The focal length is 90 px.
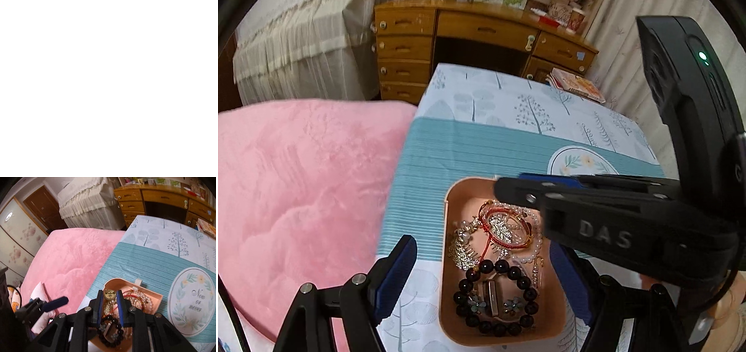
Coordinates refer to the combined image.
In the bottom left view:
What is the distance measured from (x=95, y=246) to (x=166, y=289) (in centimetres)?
48.1

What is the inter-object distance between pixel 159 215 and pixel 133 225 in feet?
2.59

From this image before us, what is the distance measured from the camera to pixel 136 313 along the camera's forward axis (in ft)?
0.22

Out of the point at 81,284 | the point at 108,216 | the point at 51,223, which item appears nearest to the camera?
the point at 81,284

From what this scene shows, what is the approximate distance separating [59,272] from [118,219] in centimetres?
104.2

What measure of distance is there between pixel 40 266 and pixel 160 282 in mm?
1193

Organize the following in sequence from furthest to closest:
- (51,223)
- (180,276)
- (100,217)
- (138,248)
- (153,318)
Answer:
(51,223), (100,217), (138,248), (180,276), (153,318)

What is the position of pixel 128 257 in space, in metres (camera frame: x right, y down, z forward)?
(0.065, -0.022, 0.271)

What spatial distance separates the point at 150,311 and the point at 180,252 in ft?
0.69

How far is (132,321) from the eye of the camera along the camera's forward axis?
63 millimetres

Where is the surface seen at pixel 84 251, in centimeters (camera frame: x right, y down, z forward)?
(-16.6, -9.1, 57.8)

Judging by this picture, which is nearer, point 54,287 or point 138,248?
point 138,248

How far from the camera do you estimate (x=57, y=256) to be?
736 mm

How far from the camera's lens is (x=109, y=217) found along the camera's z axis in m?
1.06

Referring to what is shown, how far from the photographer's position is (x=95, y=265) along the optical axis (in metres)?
0.47

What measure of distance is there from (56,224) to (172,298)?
324.3 centimetres

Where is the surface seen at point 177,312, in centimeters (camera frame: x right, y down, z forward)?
(17.3, 11.5, 13.2)

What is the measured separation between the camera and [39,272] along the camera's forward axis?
791 mm

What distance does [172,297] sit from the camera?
0.523 feet

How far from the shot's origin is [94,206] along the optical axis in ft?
3.24

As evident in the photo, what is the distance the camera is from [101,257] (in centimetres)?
48.6

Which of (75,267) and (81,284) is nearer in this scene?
(81,284)
